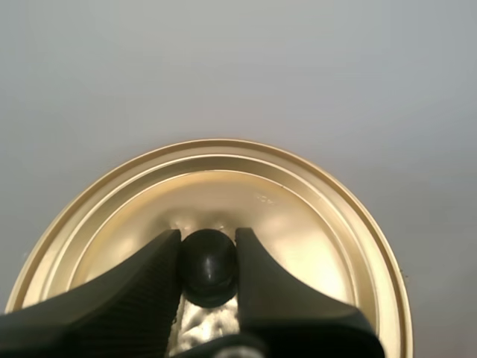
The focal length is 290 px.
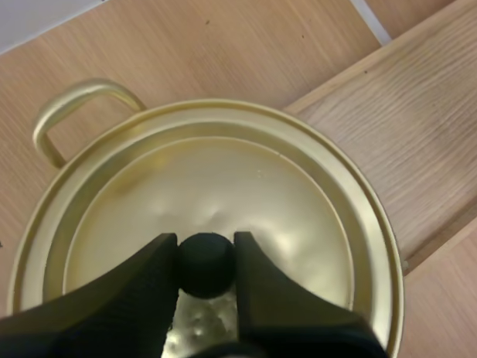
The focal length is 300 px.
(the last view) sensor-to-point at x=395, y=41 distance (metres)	0.240
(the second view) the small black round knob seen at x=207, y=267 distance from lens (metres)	0.116
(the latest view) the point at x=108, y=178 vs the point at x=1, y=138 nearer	point at x=108, y=178
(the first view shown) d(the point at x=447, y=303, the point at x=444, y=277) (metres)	0.050
